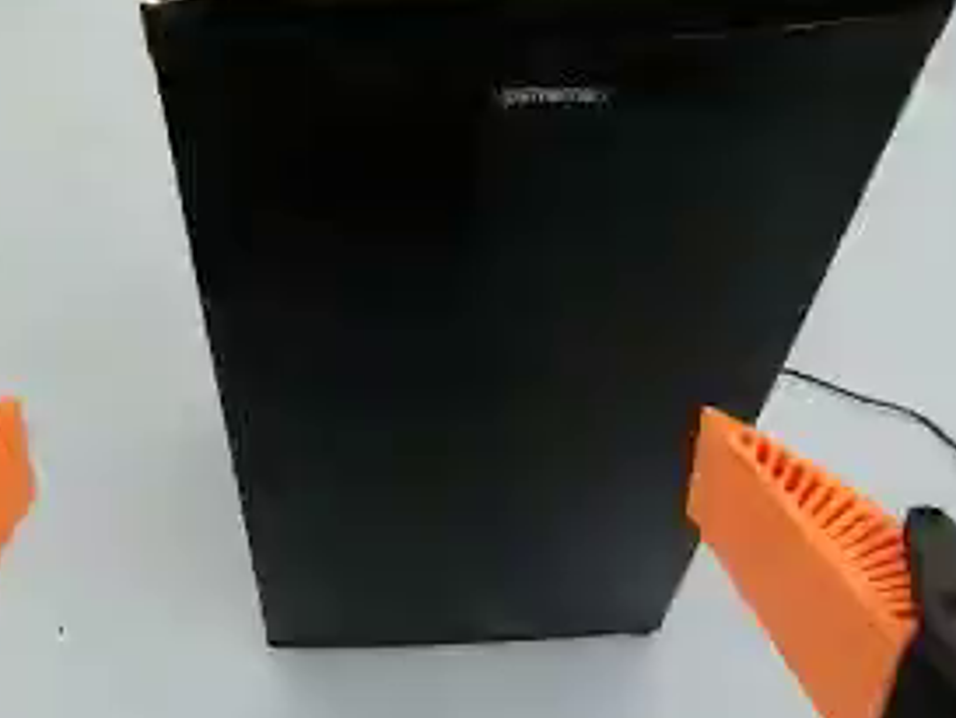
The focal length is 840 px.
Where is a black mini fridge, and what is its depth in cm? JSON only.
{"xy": [527, 316], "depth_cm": 62.9}
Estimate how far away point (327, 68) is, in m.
0.492
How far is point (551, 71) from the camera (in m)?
0.495
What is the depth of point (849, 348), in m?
1.344
